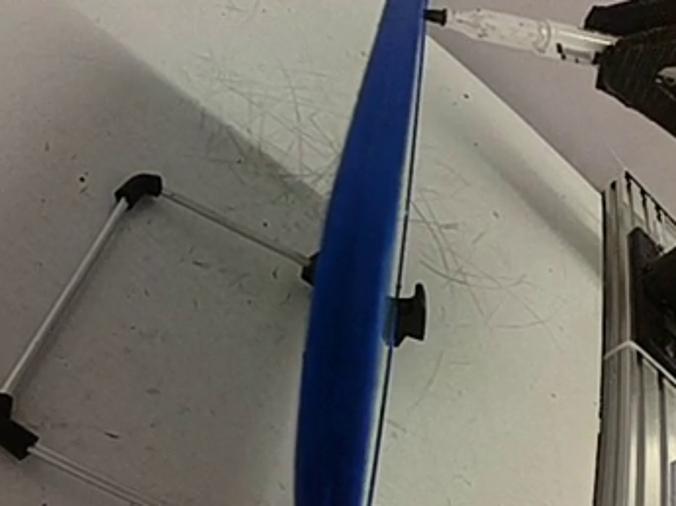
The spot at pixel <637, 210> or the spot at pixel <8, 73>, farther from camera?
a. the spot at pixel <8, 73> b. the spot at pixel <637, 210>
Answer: b
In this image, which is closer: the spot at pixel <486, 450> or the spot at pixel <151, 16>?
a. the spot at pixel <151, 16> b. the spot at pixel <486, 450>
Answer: b
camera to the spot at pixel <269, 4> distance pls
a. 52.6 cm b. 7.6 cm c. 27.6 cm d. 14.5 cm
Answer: a
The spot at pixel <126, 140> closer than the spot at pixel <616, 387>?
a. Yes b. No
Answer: a
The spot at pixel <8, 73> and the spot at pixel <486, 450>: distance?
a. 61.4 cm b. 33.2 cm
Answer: b
